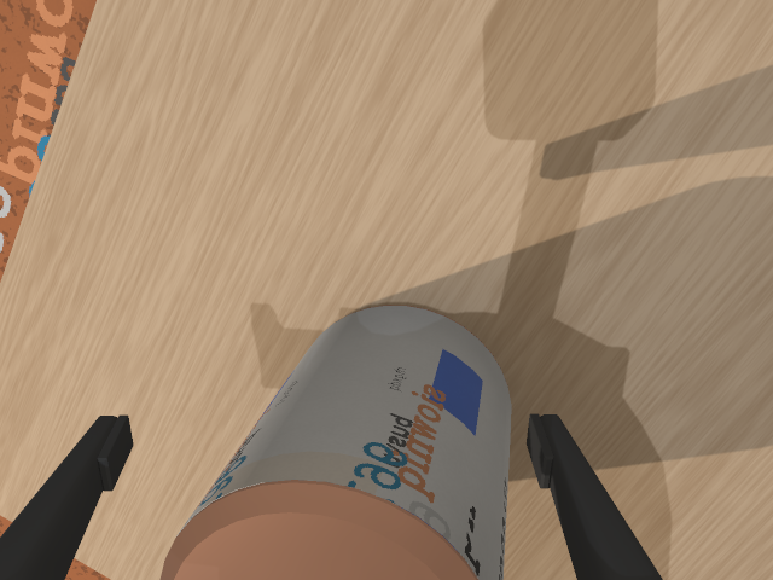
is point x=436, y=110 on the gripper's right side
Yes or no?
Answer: Yes
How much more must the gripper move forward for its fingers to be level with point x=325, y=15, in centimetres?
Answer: 10.4
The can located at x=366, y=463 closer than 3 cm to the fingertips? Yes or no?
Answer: Yes
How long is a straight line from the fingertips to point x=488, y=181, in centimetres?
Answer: 10.2
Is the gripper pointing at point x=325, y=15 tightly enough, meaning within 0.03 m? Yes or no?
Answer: No
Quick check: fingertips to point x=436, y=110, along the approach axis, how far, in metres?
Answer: 0.093
